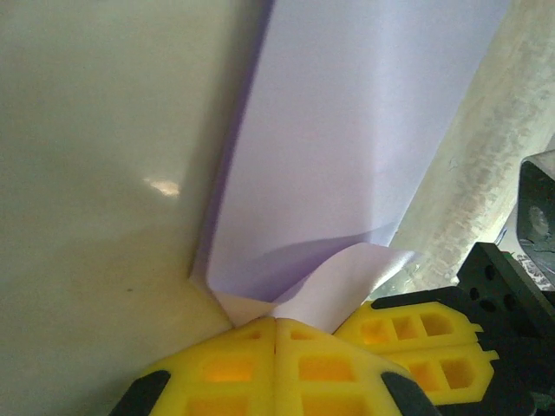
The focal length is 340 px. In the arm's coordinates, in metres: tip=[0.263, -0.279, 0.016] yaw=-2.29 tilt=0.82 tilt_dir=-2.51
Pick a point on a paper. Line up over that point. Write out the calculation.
Paper: pixel (361, 81)
Where the gripper would land: (266, 328)
Gap right in the picture ≈ 0.028 m
Gap up in the picture ≈ 0.062 m
Picture right, in the arm's axes = (cos(yaw), sin(yaw)) = (cos(-2.29), sin(-2.29)) = (-0.659, -0.752)
Picture up, in the arm's axes = (-sin(yaw), cos(yaw)) = (0.752, -0.659)
Move = gap right × picture right + gap up × picture up = 0.028 × (-0.659, -0.752) + 0.062 × (0.752, -0.659) = (0.028, -0.062) m
Goal = tip + move = (0.263, -0.279) + (0.028, -0.062) = (0.291, -0.341) m
Length of the move = √(0.028² + (-0.062)²) = 0.068 m
Lined up already (within 0.02 m)? 0.068 ≥ 0.02, so no
